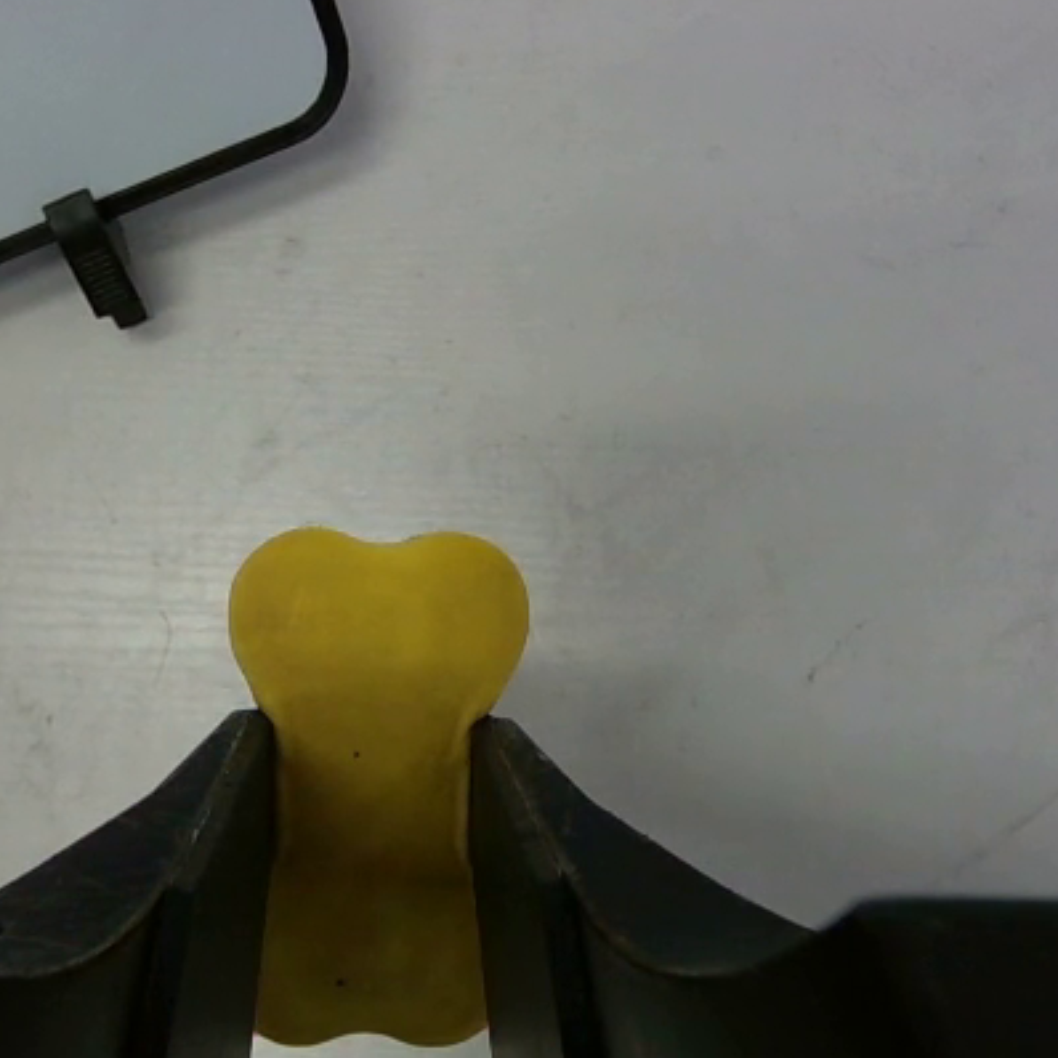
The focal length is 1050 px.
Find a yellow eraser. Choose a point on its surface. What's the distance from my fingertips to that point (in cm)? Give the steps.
Where the fingertips would meet: at (354, 724), depth ~ 14.9 cm
Yellow eraser: at (370, 647), depth ~ 13.5 cm
Ahead = object depth - fingertip depth = 13.5 - 14.9 = -1.4 cm
Right of the fingertips ~ 0.2 cm
Down from the fingertips ~ -1.2 cm
Distance = sqrt(ahead**2 + right**2 + down**2) = sqrt((-1.4)**2 + 0.2**2 + (-1.2)**2) = 1.9 cm
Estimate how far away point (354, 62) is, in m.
0.296
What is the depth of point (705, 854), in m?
0.261
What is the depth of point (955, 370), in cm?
26.6
